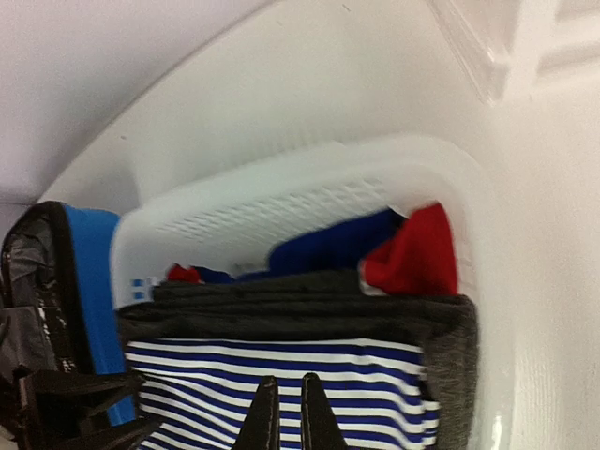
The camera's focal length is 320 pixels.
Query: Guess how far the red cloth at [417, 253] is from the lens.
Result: 150mm
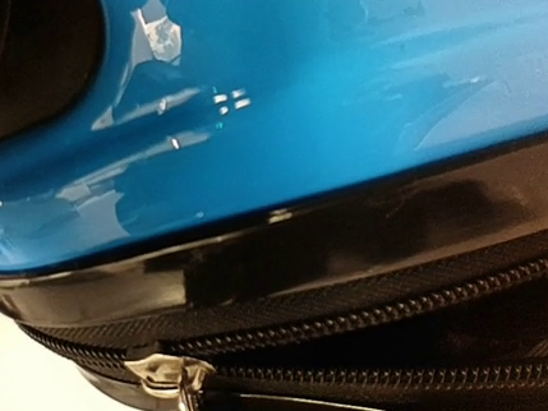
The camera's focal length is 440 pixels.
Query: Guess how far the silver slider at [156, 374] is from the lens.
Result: 81mm
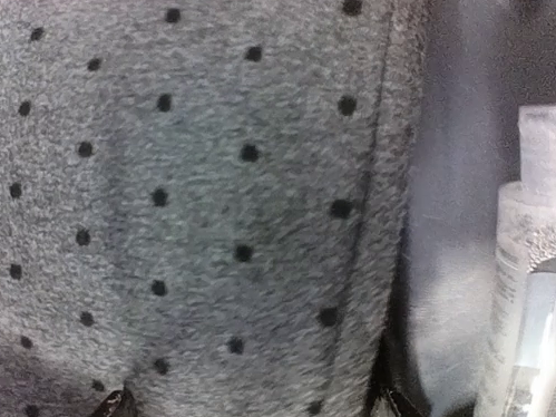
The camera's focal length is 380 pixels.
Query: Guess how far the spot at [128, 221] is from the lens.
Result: 92mm
